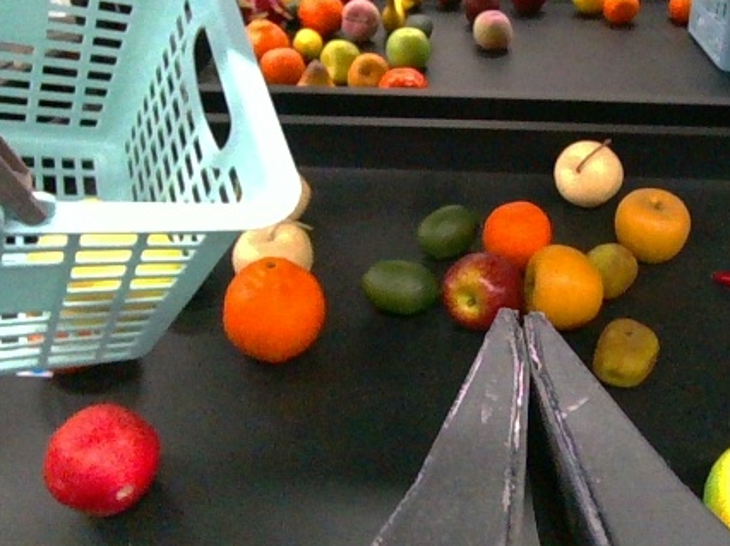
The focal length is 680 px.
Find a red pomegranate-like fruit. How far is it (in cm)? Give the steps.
Location: (98, 459)
Edge pixels: (51, 434), (151, 484)
Span in pixels = sqrt((151 - 51)^2 + (484 - 434)^2) = 112 px
Real span: about 8.6 cm
Depth = focal length * real span / span in pixels = 680 * 8.6 / 112 = 52.2 cm
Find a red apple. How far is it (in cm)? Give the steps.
Location: (484, 290)
Edge pixels: (446, 311), (516, 267)
Span in pixels = sqrt((516 - 446)^2 + (311 - 267)^2) = 83 px
Real span: about 8.4 cm
Depth = focal length * real span / span in pixels = 680 * 8.4 / 83 = 68.8 cm
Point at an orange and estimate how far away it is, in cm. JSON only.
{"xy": [275, 310], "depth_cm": 63.3}
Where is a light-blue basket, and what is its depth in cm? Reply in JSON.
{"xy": [81, 106], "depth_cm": 54.6}
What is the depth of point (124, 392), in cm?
63.4
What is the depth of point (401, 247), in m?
0.83
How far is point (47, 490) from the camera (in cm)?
54.8
